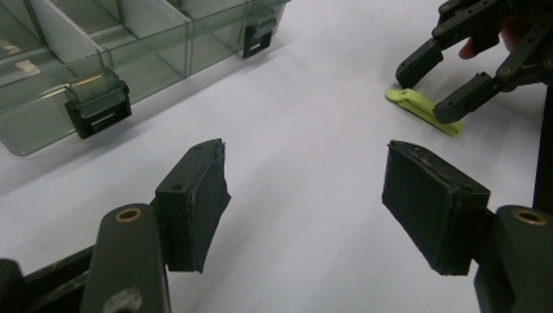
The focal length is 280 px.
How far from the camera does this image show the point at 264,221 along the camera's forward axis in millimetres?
146

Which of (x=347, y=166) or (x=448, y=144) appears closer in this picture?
(x=347, y=166)

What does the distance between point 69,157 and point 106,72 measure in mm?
46

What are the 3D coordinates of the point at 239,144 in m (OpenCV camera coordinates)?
(-0.022, -0.007, 0.168)

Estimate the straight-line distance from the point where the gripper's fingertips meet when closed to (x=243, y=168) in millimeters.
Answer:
56

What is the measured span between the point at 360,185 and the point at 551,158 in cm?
21.3

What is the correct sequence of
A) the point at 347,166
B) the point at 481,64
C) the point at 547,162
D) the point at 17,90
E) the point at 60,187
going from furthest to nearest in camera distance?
the point at 481,64 → the point at 547,162 → the point at 347,166 → the point at 60,187 → the point at 17,90

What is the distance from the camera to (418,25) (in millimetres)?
332

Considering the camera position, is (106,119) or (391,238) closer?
(106,119)

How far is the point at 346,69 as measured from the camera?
242mm

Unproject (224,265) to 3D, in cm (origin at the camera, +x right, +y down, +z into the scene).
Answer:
(-2.4, 5.0, 12.9)

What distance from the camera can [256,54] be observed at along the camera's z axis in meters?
0.219

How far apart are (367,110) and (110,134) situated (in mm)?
175

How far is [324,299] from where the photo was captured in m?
0.133

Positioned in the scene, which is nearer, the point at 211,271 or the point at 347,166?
the point at 211,271

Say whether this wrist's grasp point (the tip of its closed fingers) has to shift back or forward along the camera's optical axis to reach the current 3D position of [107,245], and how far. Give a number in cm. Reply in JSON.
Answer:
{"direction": "back", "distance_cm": 5.4}

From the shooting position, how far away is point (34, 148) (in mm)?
129

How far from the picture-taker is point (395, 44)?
29.1 cm

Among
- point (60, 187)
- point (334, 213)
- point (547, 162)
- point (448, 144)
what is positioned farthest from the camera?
point (547, 162)

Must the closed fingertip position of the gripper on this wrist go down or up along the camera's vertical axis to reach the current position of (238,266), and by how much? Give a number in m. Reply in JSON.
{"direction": "down", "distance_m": 0.049}

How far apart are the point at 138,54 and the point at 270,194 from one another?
3.83 inches

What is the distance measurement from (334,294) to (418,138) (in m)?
0.140

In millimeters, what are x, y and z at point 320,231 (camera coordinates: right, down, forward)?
(23, 40, 152)

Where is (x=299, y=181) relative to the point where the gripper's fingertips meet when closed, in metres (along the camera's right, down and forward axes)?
(0.003, 0.013, 0.054)

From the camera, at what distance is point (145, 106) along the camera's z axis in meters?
0.164

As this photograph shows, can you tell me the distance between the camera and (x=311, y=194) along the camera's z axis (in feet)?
0.534

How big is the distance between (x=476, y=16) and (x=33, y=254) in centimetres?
30.8
